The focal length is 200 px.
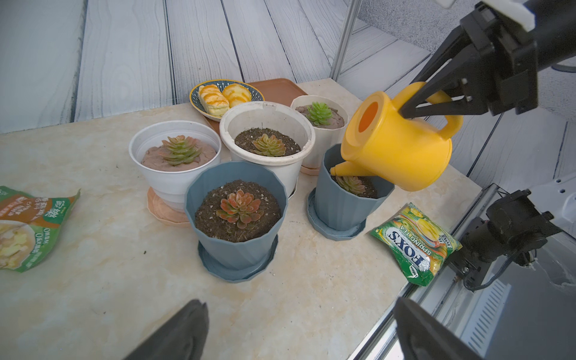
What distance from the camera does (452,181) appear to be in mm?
610

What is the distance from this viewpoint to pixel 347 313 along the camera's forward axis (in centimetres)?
33.2

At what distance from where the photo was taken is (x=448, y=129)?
0.256 meters

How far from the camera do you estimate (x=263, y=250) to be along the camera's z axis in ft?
0.930

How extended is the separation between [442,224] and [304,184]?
349 millimetres

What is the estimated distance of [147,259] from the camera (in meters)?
0.323

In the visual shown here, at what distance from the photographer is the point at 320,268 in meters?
0.367

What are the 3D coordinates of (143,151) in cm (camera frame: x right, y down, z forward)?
(-23.7, -5.9, 31.6)

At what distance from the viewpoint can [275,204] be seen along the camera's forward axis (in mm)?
311

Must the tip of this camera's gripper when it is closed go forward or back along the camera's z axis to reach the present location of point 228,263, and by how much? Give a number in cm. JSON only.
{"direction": "forward", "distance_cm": 19.5}

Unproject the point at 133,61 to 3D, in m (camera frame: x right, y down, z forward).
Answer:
(-0.383, -0.287, 0.476)

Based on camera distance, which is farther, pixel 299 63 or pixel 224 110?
pixel 299 63

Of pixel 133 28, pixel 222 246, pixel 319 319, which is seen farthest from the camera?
pixel 133 28

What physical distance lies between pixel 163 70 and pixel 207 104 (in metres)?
0.147

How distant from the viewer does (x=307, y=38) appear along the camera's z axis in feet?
2.446

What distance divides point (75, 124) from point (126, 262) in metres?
0.372

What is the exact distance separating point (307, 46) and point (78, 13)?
2.050 ft

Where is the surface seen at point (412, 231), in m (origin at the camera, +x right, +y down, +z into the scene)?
(0.251, 0.081, 0.430)

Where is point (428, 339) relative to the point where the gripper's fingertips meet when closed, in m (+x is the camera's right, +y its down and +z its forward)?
(0.046, -0.003, -0.026)

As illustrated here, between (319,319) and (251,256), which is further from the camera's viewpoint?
(319,319)

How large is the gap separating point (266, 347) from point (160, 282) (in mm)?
183

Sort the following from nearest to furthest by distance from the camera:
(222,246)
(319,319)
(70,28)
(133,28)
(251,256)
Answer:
(222,246), (251,256), (319,319), (70,28), (133,28)

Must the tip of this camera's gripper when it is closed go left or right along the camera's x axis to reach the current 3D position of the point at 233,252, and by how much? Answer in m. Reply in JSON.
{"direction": "left", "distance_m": 0.078}

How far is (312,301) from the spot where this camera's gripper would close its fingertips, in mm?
266

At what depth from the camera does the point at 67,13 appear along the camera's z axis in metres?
0.384

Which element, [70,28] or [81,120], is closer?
[70,28]

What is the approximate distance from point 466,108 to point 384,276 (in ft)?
0.953
